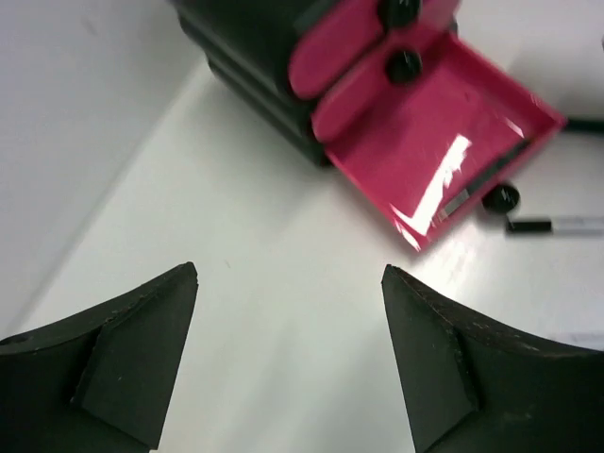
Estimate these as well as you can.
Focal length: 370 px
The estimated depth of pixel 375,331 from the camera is 33.7 centimeters.
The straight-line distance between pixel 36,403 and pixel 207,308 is 32.9 centimeters.
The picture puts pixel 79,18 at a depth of 35.0 centimeters.
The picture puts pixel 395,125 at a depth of 37.8 centimeters.
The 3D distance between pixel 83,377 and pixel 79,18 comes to 39.5 centimeters.
